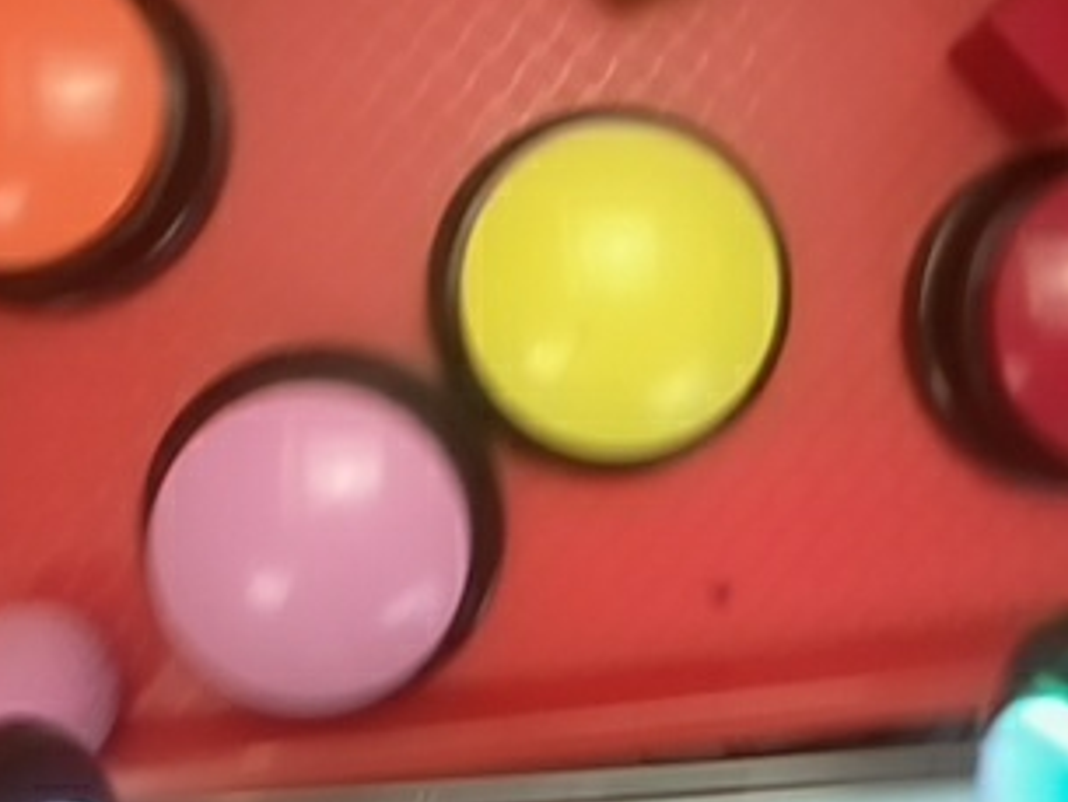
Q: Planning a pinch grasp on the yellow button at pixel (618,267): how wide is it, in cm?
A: about 7 centimetres
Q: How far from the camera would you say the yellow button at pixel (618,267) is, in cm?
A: about 25 centimetres
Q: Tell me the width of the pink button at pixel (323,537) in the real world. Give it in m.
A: about 0.08 metres
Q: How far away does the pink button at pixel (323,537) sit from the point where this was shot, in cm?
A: about 25 centimetres
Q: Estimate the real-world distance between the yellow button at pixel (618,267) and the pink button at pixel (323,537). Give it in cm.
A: about 9 centimetres
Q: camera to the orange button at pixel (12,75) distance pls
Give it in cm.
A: about 24 centimetres
